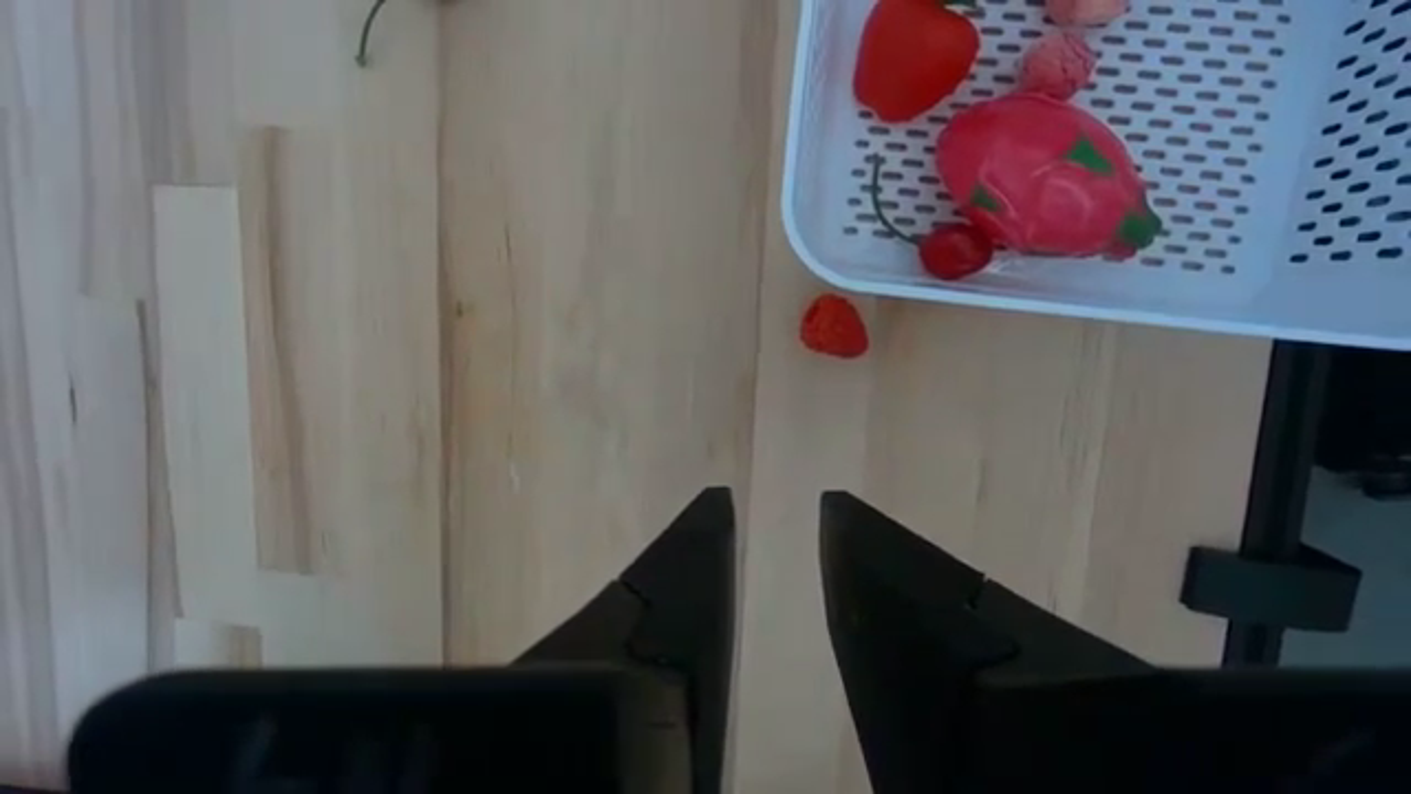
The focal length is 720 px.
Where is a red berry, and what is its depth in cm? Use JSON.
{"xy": [957, 250], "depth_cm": 25.9}
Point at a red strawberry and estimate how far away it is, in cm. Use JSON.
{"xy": [834, 331], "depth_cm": 27.9}
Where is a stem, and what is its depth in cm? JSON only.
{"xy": [364, 56], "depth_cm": 29.7}
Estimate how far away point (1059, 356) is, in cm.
28.4
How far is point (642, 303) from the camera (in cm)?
29.9
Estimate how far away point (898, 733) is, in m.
0.074
